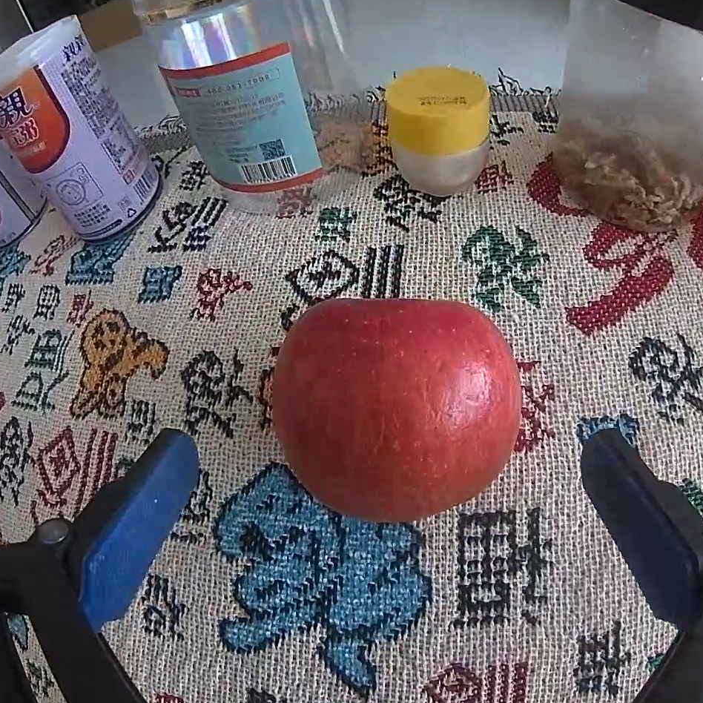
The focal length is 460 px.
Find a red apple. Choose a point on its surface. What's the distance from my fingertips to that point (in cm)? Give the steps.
Where the fingertips would meet: pixel (390, 427), depth: about 12.9 cm
Red apple: pixel (394, 398), depth: about 9.5 cm
Forward = object depth - fingertip depth = 9.5 - 12.9 = -3.4 cm
Right of the fingertips: about 0.1 cm
Down from the fingertips: about -1.6 cm
Total distance = sqrt(forward^2 + right^2 + down^2) = sqrt((-3.4)^2 + 0.1^2 + (-1.6)^2) = 3.8 cm
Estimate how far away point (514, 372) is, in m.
0.111
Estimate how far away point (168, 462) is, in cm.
9.3
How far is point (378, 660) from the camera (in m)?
0.109
